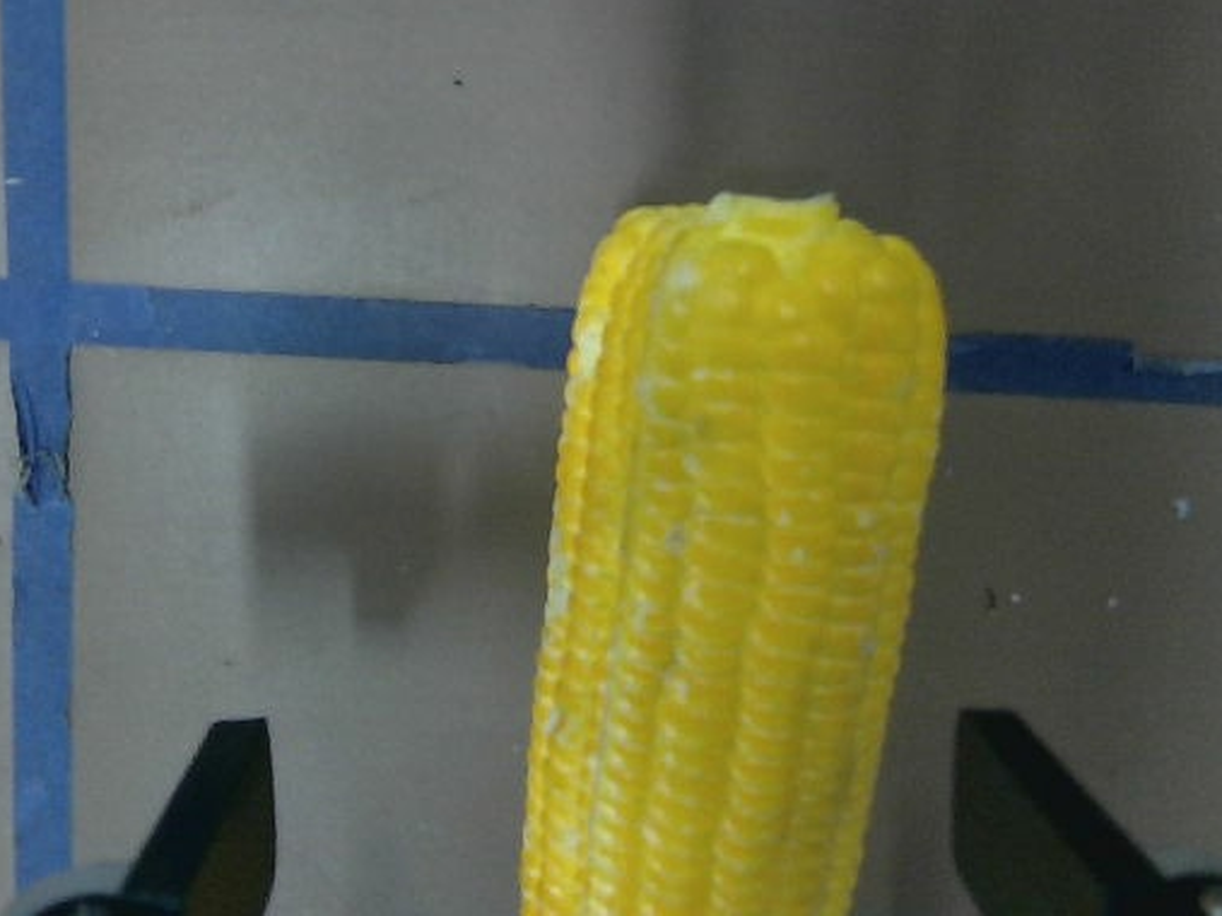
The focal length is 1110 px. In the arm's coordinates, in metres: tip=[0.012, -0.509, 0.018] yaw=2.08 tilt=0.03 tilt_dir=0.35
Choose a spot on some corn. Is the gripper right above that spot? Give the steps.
Corn: at (755, 386)
Spot straight below the gripper: (603, 741)
Offset right in the image ≈ 0.017 m
Offset up in the image ≈ 0.055 m
Image right, in the arm's axes = (cos(yaw), sin(yaw)) = (cos(2.08), sin(2.08)) = (-0.487, 0.873)
Image up, in the arm's axes = (-sin(yaw), cos(yaw)) = (-0.873, -0.487)
Move = offset right × image right + offset up × image up = 0.017 × (-0.487, 0.873) + 0.055 × (-0.873, -0.487) = (-0.056, -0.012) m
New position = tip + move = (0.012, -0.509) + (-0.056, -0.012) = (-0.044, -0.521) m
Length of the move = √((-0.056)² + (-0.012)²) = 0.057 m
Lined up (within 0.02 m)? 0.057 ≥ 0.02, so no
